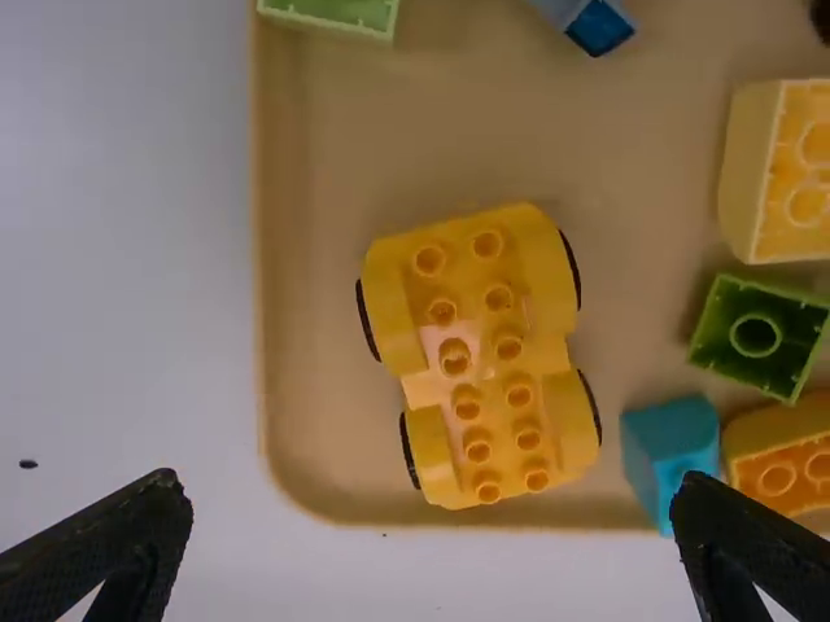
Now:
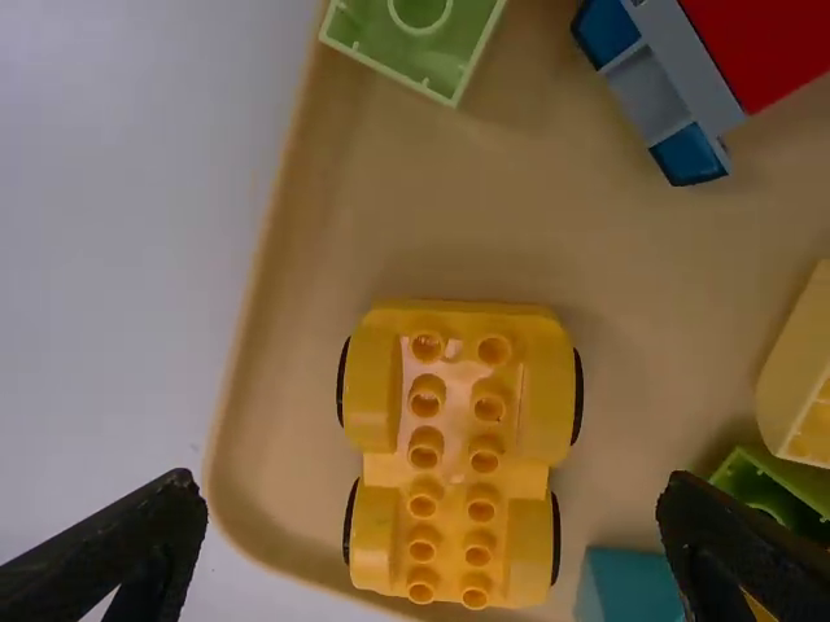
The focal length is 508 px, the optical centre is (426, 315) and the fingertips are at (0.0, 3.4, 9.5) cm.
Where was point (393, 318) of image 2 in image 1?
[392, 245]
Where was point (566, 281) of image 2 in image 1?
[528, 174]
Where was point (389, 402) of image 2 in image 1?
[412, 323]
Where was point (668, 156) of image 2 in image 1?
[582, 32]
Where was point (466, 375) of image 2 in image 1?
[469, 275]
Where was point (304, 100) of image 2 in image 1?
[255, 75]
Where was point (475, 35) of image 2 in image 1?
out of view
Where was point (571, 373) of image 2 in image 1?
[560, 247]
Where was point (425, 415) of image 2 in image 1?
[446, 325]
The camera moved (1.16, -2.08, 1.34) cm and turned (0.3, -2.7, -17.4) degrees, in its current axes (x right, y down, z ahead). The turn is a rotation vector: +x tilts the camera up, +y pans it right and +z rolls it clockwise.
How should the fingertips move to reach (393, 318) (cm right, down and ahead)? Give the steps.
Same point in image 1: (392, 245)
Lens distortion: small
Without the rotation = (392, 245) rotated by (-0.3, 2.7, 17.4) degrees = (438, 244)
Parallax in y = 244 - 318 = -74 px
Pixels from centre = 244 - 315 = -71 px
Depth = (focal length × move down - pixels from centre × move ahead) / parallax = (508 × (-2.08) - (-71) × 1.34) / (-74) = (-1056.64 - (-95.14)) / (-74) = -961.5 / (-74) = 13.0 cm
Right of the camera = (x - centre x) × depth / focal length = (393 - 426) × 13.0 / 508 = -0.8 cm
Down from the camera = (y - centre y) × depth / focal length = (318 - 315) × 13.0 / 508 = 0.1 cm
From the fingertips = (right, down, depth) - fingertips = (-0.8, 0.1, 13.0) - (0.0, 3.4, 9.5) = (-0.8, -3.3, 3.5) cm
If I closed now, would that point be between the fingertips? no
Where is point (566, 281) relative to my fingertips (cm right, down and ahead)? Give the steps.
Same point in image 1: (528, 174)
Lens distortion: small
Without the rotation = (528, 174) rotated by (-0.3, 2.7, 17.4) degrees = (590, 216)
Parallax in y = 216 - 281 = -65 px
Pixels from centre = 216 - 315 = -99 px
Depth = (focal length × move down - pixels from centre × move ahead) / parallax = (508 × (-2.08) - (-99) × 1.34) / (-65) = (-1056.64 - (-132.66)) / (-65) = -923.98 / (-65) = 14.2 cm
Right of the camera = (x - centre x) × depth / focal length = (566 - 426) × 14.2 / 508 = 3.9 cm
Down from the camera = (y - centre y) × depth / focal length = (281 - 315) × 14.2 / 508 = -1.0 cm
From the fingertips = (right, down, depth) - fingertips = (3.9, -1.0, 14.2) - (0.0, 3.4, 9.5) = (3.9, -4.4, 4.7) cm
If I closed now, would that point be between the fingertips? no
